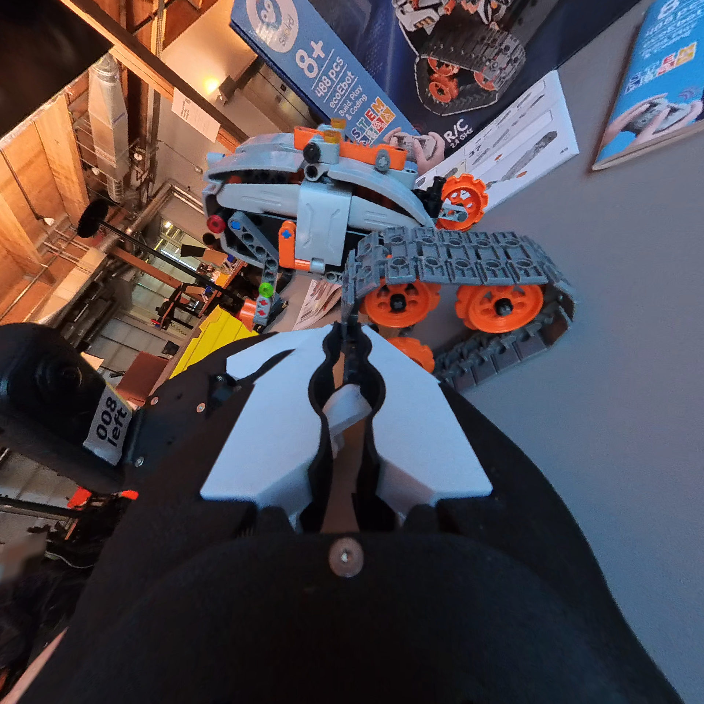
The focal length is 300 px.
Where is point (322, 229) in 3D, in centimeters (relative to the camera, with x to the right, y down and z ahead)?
(-1.4, -5.8, 14.1)

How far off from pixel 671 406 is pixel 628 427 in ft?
0.043

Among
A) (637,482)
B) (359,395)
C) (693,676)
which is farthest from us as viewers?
(359,395)

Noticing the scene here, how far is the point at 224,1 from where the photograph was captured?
4.808 m

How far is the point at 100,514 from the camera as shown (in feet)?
8.396

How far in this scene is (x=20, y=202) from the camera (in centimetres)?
417.0

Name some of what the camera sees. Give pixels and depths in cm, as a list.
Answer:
- blue product box (381, 57): 25.3 cm
- table (609, 419): 10.5 cm

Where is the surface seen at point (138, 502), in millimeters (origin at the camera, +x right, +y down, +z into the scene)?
(-45, 32, 62)

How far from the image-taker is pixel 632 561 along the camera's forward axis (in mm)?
86

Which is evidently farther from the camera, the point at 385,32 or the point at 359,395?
the point at 385,32

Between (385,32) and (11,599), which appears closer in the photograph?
(385,32)

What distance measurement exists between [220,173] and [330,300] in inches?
8.91

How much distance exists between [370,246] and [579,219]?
4.55 inches

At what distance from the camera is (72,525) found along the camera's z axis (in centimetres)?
315.0

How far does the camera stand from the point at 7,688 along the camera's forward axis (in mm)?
1807

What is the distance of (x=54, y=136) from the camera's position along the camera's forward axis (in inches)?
147.95

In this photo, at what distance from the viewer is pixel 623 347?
0.112 meters

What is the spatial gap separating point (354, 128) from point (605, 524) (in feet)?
1.216
